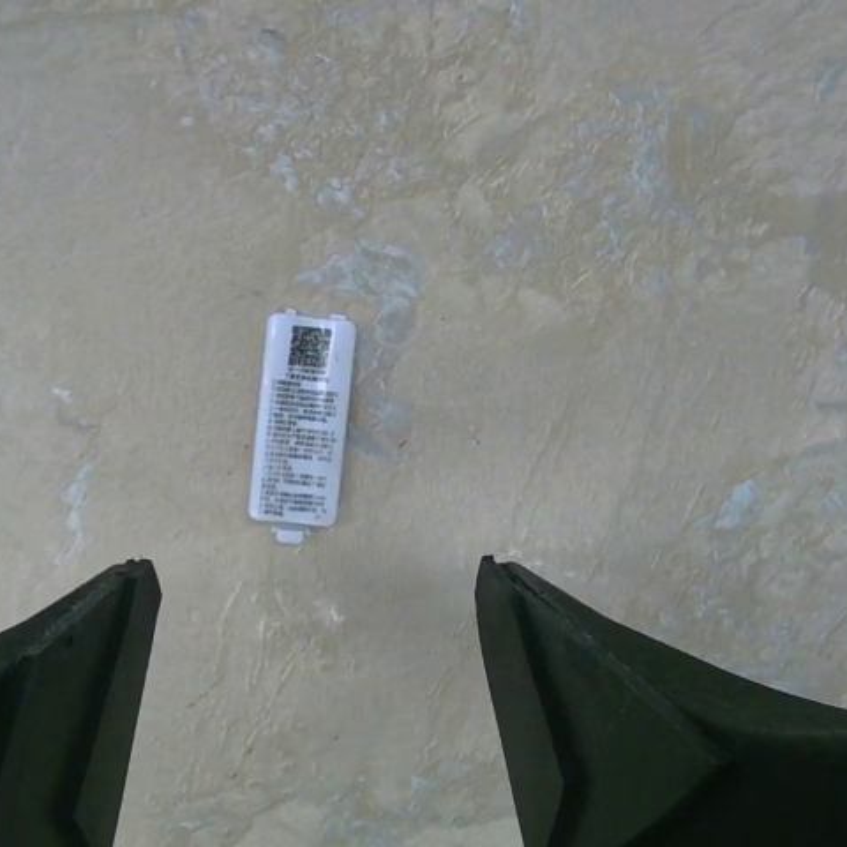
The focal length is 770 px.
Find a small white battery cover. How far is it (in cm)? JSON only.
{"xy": [304, 420], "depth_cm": 20.7}
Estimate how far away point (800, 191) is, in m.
0.208
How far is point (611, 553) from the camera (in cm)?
22.2
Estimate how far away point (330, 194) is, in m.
0.202
